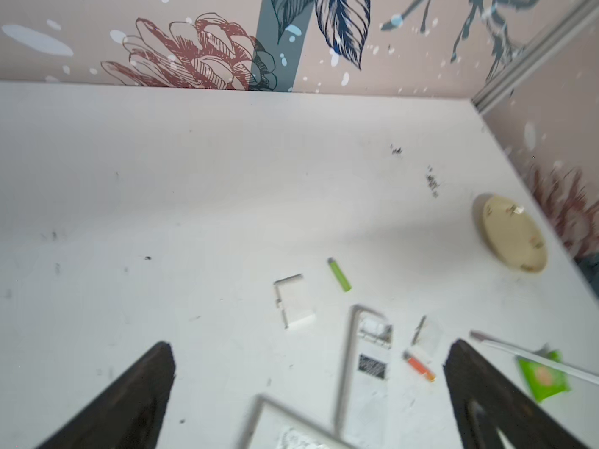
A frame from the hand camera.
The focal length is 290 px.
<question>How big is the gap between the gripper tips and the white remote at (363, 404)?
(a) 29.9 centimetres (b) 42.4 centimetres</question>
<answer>a</answer>
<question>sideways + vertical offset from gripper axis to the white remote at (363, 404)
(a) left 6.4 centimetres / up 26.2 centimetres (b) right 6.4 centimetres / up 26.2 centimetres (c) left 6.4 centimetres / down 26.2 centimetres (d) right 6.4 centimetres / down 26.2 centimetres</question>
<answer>d</answer>
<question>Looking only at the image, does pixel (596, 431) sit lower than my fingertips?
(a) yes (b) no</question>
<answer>a</answer>
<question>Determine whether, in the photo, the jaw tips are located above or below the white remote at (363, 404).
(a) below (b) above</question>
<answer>b</answer>
